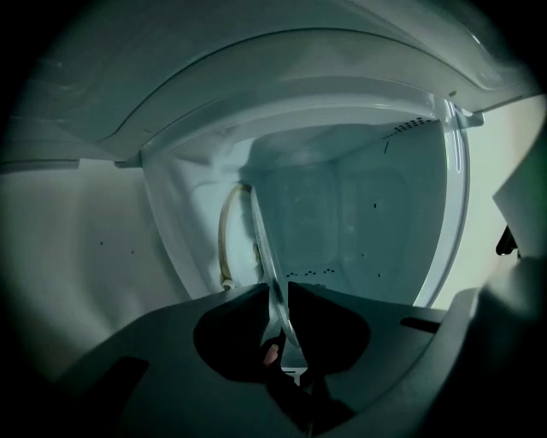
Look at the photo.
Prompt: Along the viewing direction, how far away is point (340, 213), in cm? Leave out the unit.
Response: 29.3

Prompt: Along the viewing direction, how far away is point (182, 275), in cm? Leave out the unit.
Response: 10.1

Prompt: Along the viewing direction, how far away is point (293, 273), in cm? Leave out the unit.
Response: 32.9

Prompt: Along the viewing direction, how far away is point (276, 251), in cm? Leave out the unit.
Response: 32.8

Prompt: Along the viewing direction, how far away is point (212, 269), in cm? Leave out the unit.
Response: 13.1

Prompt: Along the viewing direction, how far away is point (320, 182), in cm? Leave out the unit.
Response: 29.0

